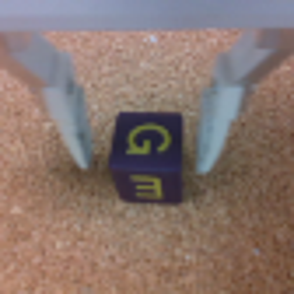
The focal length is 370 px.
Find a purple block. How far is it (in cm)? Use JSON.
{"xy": [145, 162], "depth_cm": 16.5}
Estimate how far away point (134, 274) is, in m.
0.173
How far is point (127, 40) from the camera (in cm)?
26.6
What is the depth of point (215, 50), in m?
0.252
